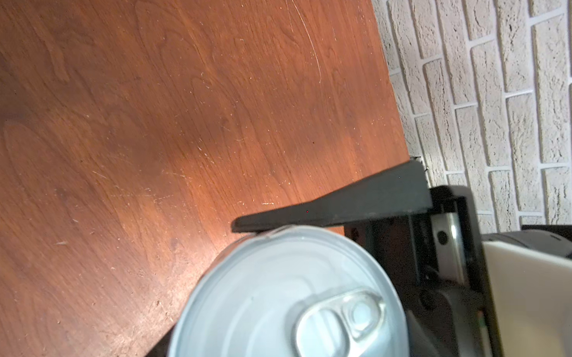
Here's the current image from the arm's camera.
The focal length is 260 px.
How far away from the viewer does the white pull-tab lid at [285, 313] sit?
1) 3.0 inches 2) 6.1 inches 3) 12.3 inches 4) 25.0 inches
1
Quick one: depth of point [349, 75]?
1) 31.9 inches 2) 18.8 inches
2
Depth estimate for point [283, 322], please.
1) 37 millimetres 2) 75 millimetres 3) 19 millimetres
2
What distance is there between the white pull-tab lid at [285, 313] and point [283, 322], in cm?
0.2 centimetres.
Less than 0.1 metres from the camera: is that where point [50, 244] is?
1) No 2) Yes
1
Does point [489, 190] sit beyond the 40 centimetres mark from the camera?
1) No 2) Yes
2
